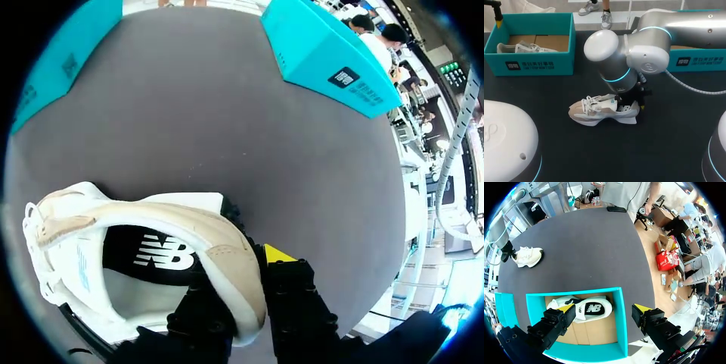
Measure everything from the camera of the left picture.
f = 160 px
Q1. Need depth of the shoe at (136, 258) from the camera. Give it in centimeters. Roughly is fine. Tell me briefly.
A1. In this image, the depth of the shoe at (136, 258) is roughly 11 cm.

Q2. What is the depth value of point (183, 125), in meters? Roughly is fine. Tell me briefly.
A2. The z-distance from the camera to point (183, 125) is 0.17 m.

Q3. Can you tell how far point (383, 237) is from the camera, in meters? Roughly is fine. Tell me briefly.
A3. The estimated depth of point (383, 237) from the camera is 0.33 m.

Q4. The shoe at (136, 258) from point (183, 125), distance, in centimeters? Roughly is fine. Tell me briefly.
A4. The vector from the shoe at (136, 258) to point (183, 125) has a length of 15 cm.

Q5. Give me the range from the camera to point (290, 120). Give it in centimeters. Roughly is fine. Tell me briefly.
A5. In camera coordinates, point (290, 120) has a depth of 23 cm.

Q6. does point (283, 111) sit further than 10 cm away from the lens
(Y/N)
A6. Y

